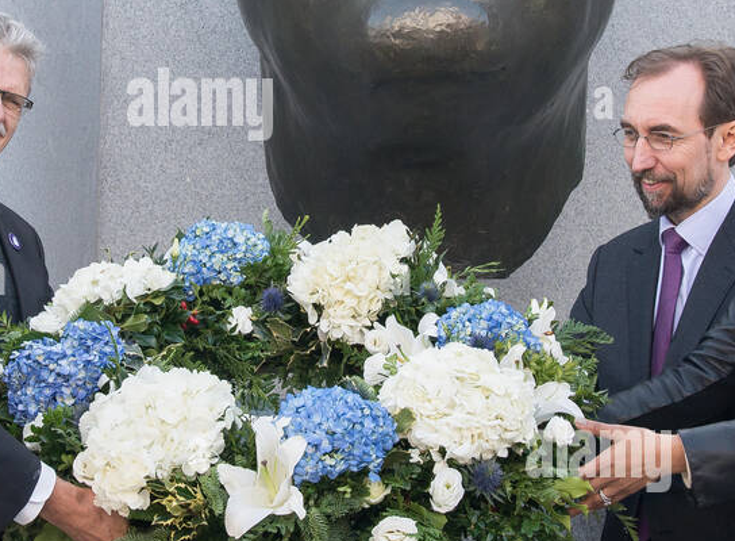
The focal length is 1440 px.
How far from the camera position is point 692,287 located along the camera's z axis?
3.34m

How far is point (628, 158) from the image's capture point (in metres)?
3.48

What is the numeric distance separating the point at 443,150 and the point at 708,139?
75cm

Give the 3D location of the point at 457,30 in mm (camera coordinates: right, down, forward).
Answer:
(223, -597, 3601)

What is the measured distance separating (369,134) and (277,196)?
80 cm

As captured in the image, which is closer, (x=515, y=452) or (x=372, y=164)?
(x=515, y=452)

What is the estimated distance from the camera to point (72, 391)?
8.36 ft

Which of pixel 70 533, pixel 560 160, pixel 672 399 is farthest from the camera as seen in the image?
pixel 560 160

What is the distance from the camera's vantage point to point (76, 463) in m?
2.40

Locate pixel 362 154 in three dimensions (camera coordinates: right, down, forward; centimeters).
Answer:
(-1, -32, 398)

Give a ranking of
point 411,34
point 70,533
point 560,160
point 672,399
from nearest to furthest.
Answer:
1. point 70,533
2. point 672,399
3. point 411,34
4. point 560,160

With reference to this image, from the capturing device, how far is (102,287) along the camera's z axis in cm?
280

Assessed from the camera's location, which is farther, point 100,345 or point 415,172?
point 415,172

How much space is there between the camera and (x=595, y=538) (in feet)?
11.3

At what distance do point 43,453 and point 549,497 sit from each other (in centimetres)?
88

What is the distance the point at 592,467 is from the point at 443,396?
0.43 meters

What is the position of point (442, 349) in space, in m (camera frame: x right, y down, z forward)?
(0.13, 0.13, 2.52)

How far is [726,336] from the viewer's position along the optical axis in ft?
9.98

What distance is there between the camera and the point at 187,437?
2331 mm

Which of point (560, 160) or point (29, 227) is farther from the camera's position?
point (560, 160)

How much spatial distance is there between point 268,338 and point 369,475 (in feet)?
1.81

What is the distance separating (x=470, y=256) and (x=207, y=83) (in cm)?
169

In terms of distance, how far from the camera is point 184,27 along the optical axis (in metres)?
5.56
